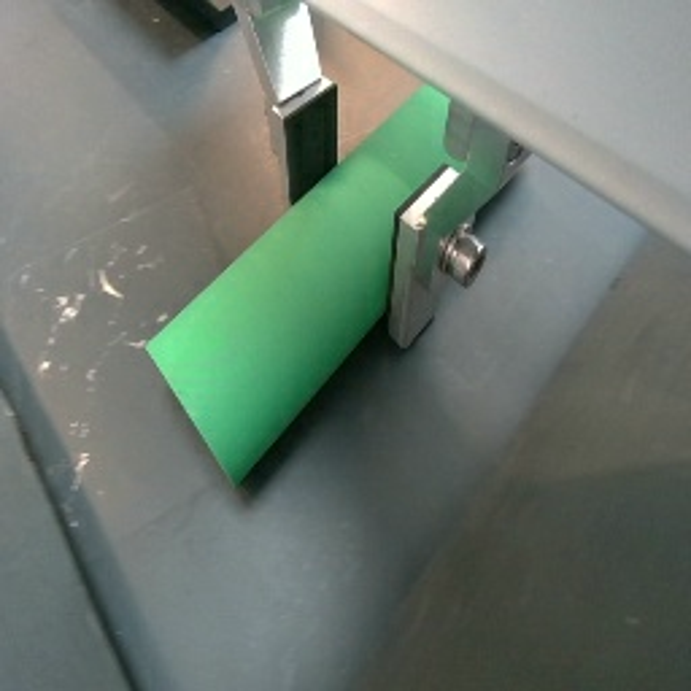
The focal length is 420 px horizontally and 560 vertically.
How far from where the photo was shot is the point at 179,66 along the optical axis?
0.692 feet

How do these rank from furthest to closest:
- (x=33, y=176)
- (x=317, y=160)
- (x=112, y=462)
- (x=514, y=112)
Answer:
(x=33, y=176)
(x=317, y=160)
(x=112, y=462)
(x=514, y=112)

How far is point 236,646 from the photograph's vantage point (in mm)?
109

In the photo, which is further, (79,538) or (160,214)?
(160,214)

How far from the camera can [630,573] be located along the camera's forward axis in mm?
76

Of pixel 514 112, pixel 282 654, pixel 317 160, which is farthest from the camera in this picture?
pixel 317 160

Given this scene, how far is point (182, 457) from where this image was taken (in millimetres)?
130

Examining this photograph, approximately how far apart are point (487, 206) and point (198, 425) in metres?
0.12

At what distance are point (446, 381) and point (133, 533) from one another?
10.1 cm

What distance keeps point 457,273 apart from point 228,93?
13.9cm

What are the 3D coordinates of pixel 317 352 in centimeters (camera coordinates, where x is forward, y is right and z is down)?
(12.7, -0.6, 0.2)

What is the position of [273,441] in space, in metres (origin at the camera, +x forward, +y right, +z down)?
(0.126, -0.019, 0.022)

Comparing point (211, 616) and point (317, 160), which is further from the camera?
point (317, 160)

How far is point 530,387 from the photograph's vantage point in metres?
0.13

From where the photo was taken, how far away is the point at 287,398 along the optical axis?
12.4cm

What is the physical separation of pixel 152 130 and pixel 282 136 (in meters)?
0.09

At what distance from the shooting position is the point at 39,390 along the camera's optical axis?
14.1 cm

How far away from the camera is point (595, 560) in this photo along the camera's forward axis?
0.269ft

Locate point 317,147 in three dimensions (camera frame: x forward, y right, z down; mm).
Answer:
(150, -7, -53)

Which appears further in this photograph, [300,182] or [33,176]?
[33,176]

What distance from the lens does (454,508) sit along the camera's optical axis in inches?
4.73

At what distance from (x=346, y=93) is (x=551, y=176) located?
0.10 meters
